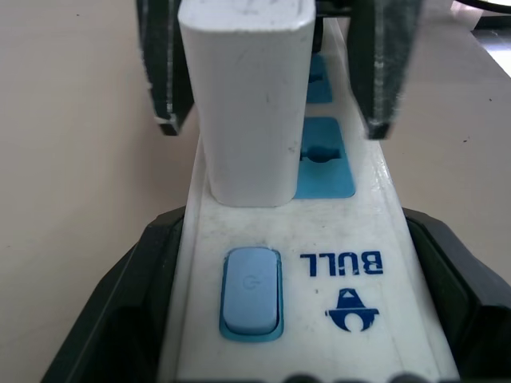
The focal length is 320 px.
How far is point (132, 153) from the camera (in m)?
0.144
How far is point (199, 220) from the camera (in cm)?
8.2
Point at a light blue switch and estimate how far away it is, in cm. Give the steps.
Location: (251, 301)
Edge pixels: (250, 247), (250, 334)
Size in pixels = 334 - 247 = 87 px
Physical size: about 1.9 cm
Depth = focal length * physical size / size in pixels = 320 * 1.9 / 87 = 7.0 cm
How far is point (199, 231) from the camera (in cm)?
8.0
